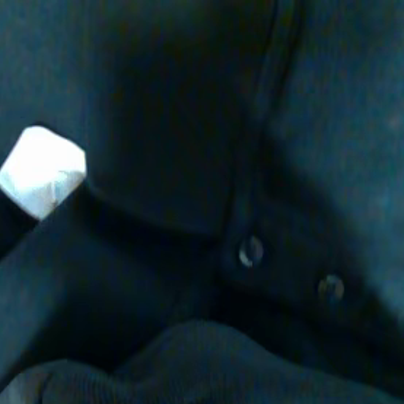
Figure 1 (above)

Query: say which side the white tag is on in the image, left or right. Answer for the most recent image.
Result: left
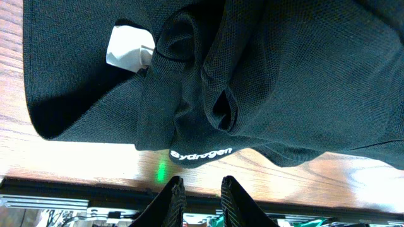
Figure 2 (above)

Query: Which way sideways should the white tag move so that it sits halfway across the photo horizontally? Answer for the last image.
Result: right
